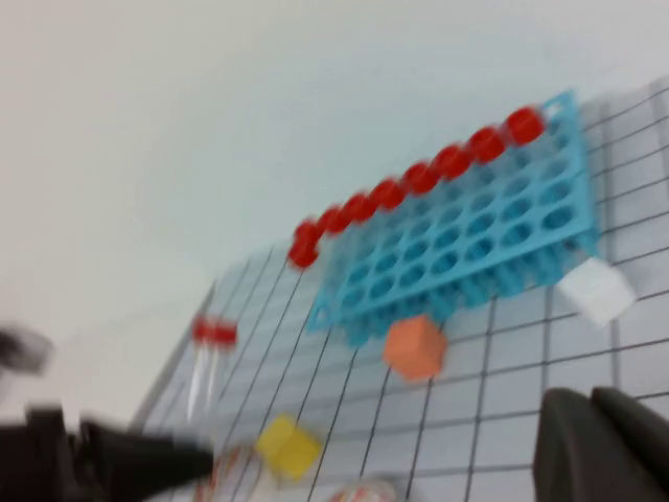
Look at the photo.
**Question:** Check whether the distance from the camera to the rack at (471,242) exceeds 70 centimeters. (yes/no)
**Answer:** no

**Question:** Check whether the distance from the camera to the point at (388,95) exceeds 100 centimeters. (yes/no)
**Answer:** no

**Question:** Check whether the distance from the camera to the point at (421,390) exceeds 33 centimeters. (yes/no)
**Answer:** yes

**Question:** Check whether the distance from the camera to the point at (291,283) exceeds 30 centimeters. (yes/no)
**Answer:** yes

